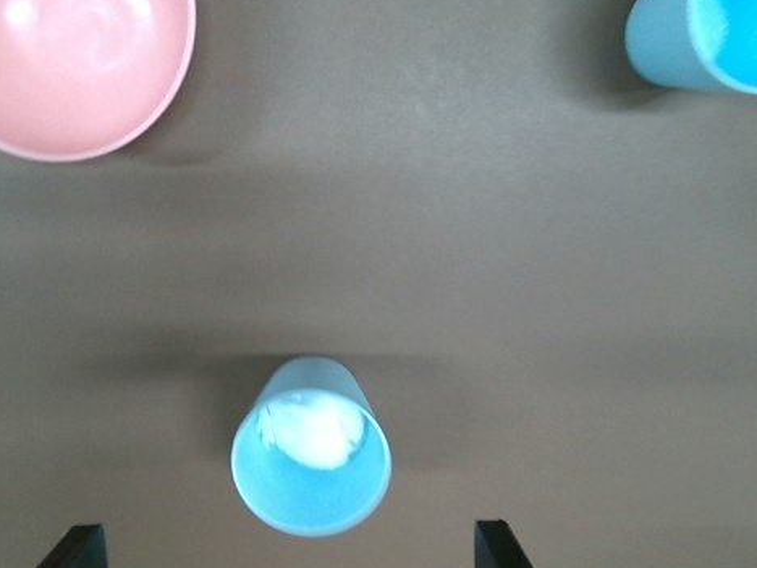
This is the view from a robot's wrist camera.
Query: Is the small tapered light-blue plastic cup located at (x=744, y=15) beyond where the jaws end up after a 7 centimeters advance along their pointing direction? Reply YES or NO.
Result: YES.
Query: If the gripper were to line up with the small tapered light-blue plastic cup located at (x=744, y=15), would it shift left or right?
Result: I'm going with right.
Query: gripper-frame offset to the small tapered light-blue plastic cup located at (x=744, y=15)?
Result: Go 21.6 centimeters right, 18.4 centimeters up and 16.3 centimeters forward.
